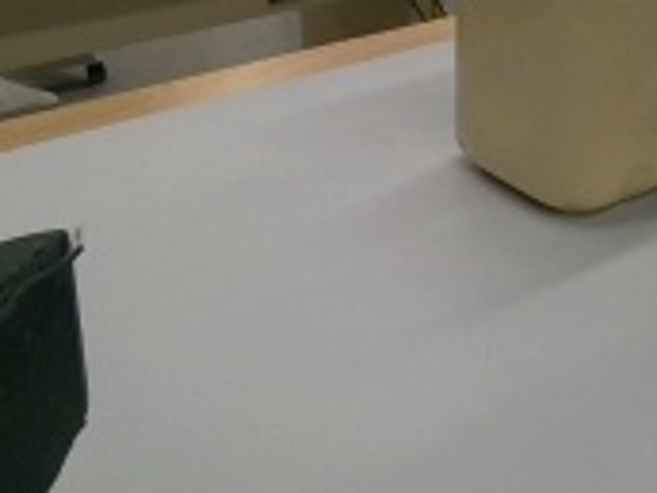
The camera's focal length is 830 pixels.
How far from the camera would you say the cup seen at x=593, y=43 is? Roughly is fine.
0.27 meters
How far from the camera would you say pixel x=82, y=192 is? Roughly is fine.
0.36 meters
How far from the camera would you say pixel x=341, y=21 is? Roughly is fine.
1.74 meters
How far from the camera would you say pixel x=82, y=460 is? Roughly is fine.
0.23 meters
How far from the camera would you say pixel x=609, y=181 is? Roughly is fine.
0.30 meters
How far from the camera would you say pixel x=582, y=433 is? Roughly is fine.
0.22 meters
